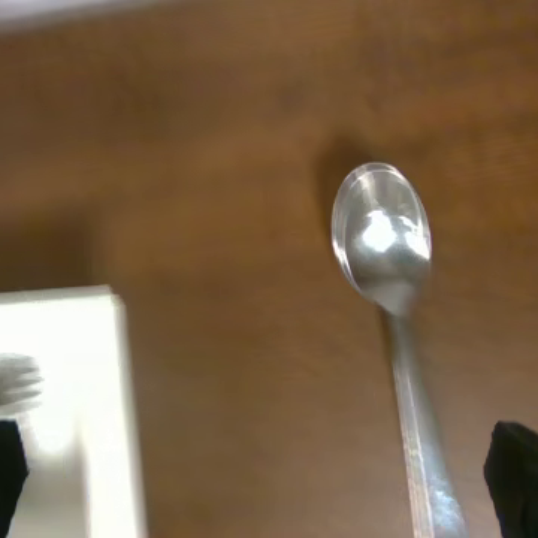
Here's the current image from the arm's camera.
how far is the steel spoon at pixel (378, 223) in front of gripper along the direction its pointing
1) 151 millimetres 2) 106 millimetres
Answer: 1
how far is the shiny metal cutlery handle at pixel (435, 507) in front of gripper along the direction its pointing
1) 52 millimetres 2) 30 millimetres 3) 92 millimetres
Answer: 3
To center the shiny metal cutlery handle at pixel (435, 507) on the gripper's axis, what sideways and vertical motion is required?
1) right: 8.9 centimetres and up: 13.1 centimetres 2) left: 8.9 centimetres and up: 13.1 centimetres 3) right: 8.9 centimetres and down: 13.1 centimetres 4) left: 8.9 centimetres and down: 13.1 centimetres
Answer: 3
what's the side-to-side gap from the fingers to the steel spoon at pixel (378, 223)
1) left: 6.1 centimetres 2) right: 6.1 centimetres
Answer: 2
